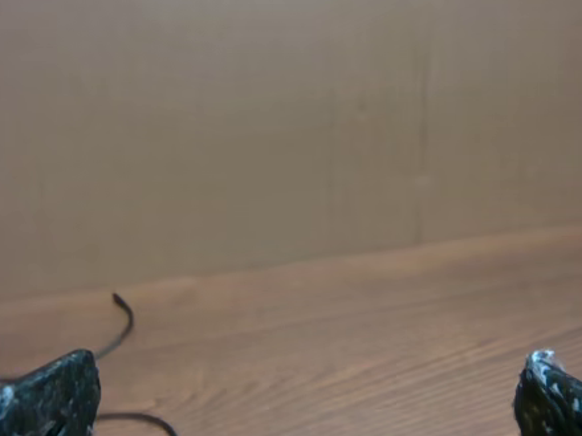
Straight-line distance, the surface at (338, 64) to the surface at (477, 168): 11 in.
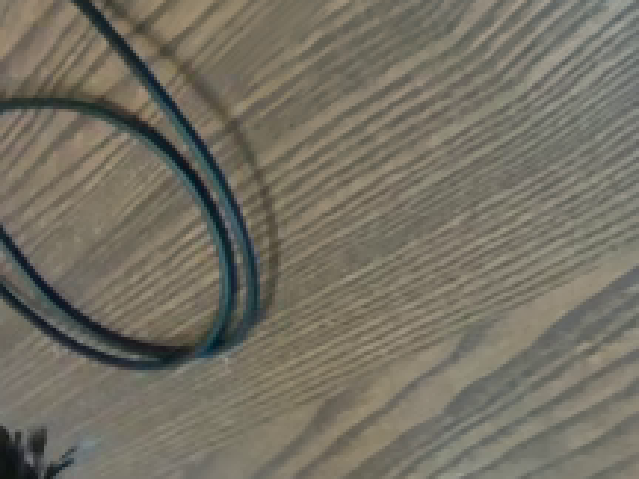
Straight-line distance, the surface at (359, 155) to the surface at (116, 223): 5 in.
